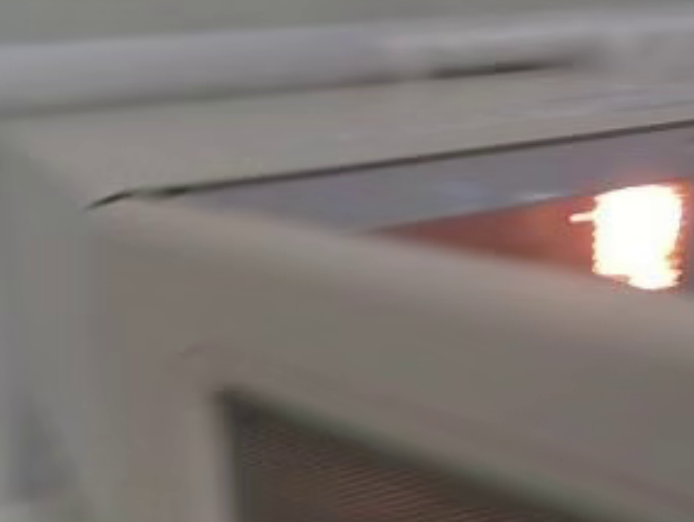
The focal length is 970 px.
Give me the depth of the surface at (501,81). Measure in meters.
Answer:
0.678m
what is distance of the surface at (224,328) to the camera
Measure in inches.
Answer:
11.7in
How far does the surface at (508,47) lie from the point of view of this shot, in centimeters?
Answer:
74.1cm
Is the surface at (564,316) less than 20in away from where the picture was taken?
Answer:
yes
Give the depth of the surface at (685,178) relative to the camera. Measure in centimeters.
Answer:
48.3cm
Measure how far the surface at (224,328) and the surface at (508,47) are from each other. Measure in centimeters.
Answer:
50.7cm
